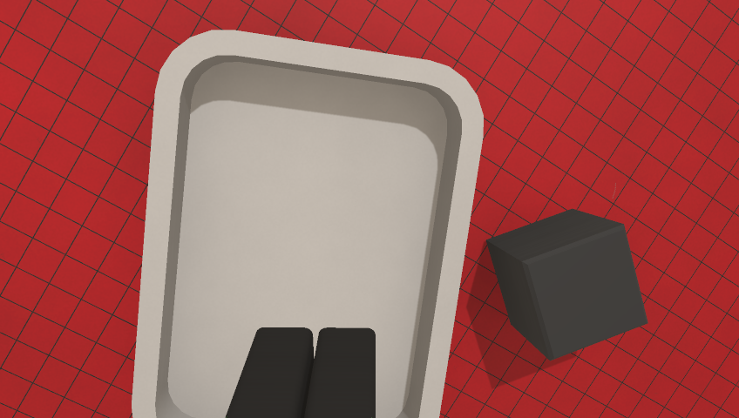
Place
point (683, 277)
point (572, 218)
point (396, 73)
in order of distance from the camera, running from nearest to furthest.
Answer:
point (396, 73), point (572, 218), point (683, 277)

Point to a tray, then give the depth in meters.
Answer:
(301, 214), 0.184 meters

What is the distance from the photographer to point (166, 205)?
16.1cm

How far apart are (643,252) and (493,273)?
60 mm

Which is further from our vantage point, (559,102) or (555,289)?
(559,102)

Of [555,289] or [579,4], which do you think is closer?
[555,289]

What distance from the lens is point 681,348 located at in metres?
0.21

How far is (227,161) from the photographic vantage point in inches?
7.00

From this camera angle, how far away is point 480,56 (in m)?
0.19

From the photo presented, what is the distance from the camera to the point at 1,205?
17.4cm

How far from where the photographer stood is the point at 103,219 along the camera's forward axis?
178 mm

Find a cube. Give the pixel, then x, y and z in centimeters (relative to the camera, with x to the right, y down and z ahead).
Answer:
(568, 281), at (6.1, 2.2, 16.6)

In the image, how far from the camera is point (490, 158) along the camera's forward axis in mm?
193

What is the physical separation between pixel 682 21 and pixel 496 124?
78mm

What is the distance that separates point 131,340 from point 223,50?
0.340 feet

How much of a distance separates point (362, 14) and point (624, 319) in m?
0.13

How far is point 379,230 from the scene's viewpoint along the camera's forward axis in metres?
0.19

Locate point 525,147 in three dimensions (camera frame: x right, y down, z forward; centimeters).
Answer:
(5.6, -2.2, 19.4)

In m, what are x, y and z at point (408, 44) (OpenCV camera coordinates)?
(0.013, -0.056, 0.183)
